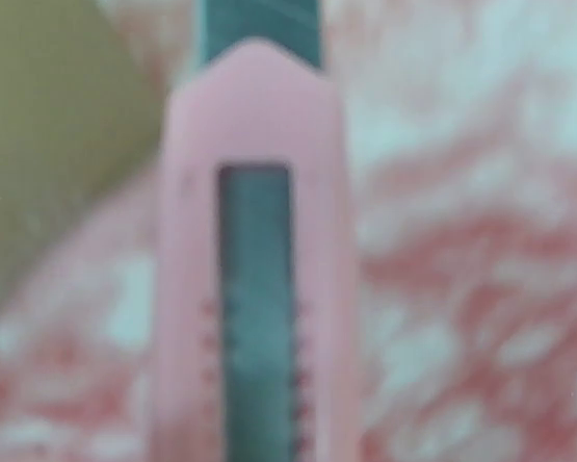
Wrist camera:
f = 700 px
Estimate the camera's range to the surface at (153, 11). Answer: The depth of the surface at (153, 11) is 0.275 metres.
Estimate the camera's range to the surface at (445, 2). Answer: The depth of the surface at (445, 2) is 0.253 metres.
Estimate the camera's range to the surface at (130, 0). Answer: The depth of the surface at (130, 0) is 0.279 metres.
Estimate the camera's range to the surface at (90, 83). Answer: The depth of the surface at (90, 83) is 0.200 metres.
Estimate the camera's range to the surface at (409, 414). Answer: The depth of the surface at (409, 414) is 0.206 metres.
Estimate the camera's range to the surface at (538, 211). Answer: The depth of the surface at (538, 211) is 0.220 metres.
